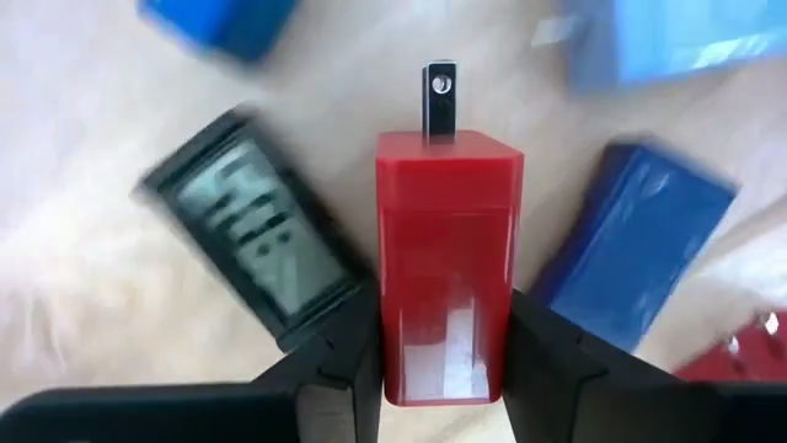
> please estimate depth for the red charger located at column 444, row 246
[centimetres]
7.4 cm
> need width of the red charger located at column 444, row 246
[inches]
1.0 in
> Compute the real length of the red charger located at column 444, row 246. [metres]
0.072 m
